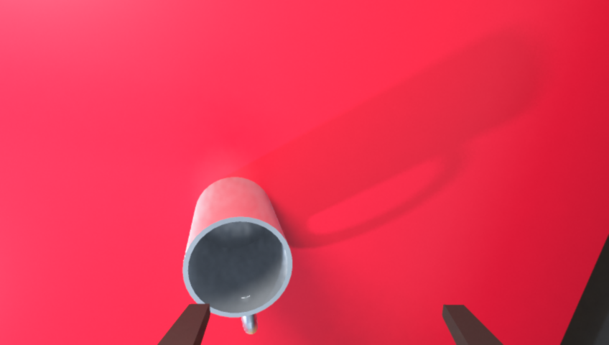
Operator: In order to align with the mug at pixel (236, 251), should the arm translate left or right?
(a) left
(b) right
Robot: (a)
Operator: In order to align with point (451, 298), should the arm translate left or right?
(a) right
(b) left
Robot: (a)
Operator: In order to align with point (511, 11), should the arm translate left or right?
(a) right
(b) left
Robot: (a)
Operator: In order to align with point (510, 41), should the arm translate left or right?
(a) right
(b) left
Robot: (a)
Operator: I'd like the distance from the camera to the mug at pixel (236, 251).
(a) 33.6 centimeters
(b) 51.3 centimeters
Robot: (a)
